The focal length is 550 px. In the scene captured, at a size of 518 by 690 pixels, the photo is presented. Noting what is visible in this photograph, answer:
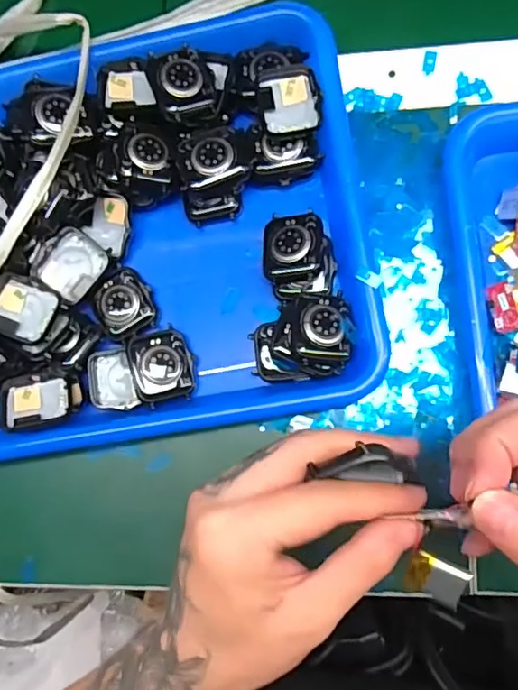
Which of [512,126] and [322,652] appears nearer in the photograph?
[512,126]

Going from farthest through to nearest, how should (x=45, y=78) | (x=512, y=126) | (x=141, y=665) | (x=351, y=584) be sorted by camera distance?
(x=45, y=78), (x=512, y=126), (x=141, y=665), (x=351, y=584)

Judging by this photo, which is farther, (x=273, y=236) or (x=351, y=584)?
(x=273, y=236)

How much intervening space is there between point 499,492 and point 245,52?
0.978 ft

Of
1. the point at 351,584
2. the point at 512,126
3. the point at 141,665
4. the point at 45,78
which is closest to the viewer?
the point at 351,584

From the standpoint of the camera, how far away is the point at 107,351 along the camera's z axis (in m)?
0.351

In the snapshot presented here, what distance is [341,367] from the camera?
1.052 ft

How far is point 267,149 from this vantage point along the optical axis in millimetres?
344

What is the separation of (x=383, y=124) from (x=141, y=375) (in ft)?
0.725

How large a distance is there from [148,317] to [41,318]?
0.064 meters

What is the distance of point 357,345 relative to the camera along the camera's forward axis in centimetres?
32.3

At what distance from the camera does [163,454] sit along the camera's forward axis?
34.8cm

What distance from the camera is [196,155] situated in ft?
1.100

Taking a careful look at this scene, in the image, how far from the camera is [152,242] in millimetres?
365

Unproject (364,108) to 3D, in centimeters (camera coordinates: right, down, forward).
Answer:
(6.8, -15.1, 36.1)

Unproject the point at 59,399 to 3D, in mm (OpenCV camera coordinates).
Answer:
(-125, 34, 344)

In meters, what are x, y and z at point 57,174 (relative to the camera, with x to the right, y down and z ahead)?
(-0.123, -0.104, 0.342)

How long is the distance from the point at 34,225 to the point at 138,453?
0.499 ft

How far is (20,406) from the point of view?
0.342 metres

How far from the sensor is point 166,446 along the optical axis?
0.348m

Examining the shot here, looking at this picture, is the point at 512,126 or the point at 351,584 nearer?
the point at 351,584

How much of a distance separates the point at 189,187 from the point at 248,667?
0.258 m

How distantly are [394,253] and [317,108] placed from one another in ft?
0.326
